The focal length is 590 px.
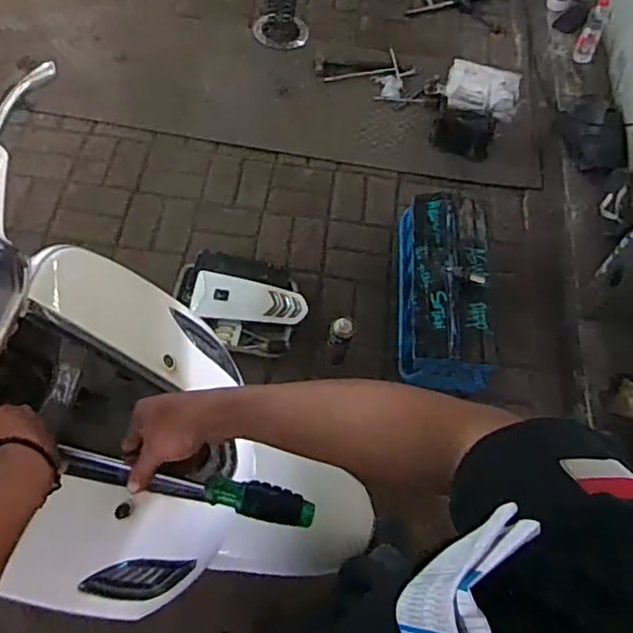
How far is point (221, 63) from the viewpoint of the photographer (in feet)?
7.46

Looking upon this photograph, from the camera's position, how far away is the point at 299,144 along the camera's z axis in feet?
7.25

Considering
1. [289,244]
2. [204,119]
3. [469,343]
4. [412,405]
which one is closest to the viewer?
[412,405]

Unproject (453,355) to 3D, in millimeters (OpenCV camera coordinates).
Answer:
(343, 97, 1484)

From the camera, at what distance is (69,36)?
7.357ft

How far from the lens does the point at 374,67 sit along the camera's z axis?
222.5 centimetres

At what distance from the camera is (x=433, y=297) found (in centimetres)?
155.4

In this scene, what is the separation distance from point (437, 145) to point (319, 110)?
47.1 centimetres

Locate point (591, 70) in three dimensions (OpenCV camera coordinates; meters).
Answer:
(0.965, -0.862, 2.064)

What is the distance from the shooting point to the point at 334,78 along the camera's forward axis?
223.4 cm

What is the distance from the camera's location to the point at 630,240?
147.6 cm

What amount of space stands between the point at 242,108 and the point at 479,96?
87.1 centimetres

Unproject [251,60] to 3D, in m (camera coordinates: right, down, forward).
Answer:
(-0.255, -0.998, 2.276)

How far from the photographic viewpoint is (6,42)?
86.21 inches

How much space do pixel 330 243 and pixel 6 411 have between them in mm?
1412

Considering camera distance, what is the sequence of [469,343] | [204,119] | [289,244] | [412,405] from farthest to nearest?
[204,119] → [289,244] → [469,343] → [412,405]

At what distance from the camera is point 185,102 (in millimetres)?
2187

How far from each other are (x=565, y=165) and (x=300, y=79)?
3.322 feet

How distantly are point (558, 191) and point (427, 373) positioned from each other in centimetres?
82.2

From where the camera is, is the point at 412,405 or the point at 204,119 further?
the point at 204,119

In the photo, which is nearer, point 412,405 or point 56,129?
point 412,405

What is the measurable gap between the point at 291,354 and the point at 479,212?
0.69 metres

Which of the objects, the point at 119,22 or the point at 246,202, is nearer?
the point at 246,202
